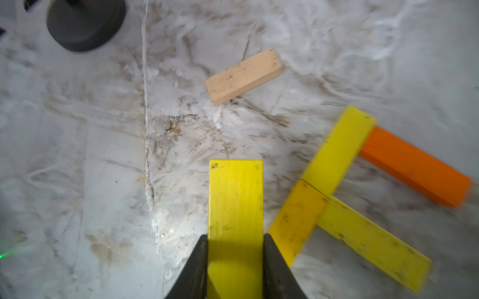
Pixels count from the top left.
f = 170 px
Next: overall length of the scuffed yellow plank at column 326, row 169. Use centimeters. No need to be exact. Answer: 9 cm.
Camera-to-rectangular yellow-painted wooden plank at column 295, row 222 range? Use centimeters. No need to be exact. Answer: 16 cm.
